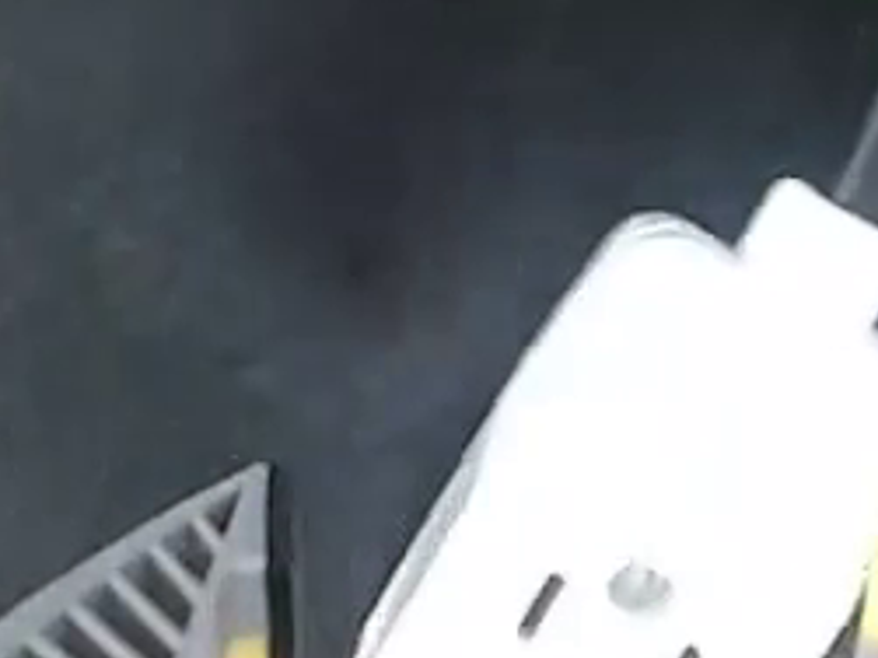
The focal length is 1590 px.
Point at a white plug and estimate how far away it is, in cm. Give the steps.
Location: (627, 579)
Opposite edges: (488, 422), (836, 632)
Span in pixels = sqrt((836 - 488)^2 + (632 - 422)^2) = 406 px
Physical span: about 3.0 cm
Distance = focal length * physical span / span in pixels = 1590 * 3.0 / 406 = 11.7 cm
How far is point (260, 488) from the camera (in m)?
0.125
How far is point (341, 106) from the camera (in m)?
0.130
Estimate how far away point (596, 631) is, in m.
0.118
